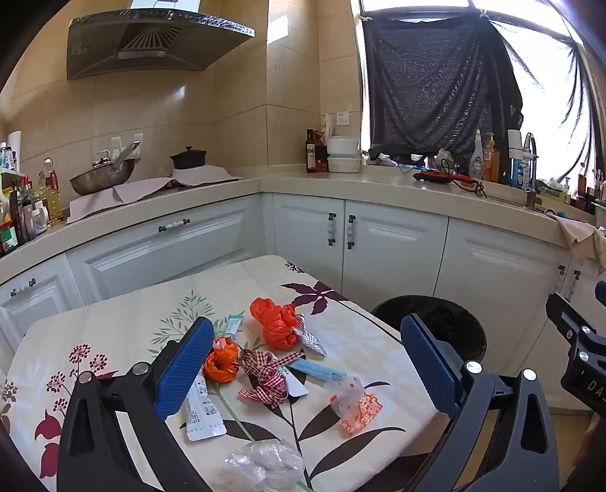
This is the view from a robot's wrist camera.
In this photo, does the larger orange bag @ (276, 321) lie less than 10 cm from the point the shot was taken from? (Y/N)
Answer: N
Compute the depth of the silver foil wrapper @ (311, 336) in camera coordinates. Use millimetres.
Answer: about 312 mm
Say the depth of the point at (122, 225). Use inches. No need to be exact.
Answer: about 21 in
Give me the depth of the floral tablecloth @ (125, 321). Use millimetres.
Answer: about 330 mm
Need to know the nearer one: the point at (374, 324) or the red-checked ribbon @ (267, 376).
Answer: the red-checked ribbon @ (267, 376)
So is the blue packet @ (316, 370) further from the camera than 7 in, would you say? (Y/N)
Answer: Y
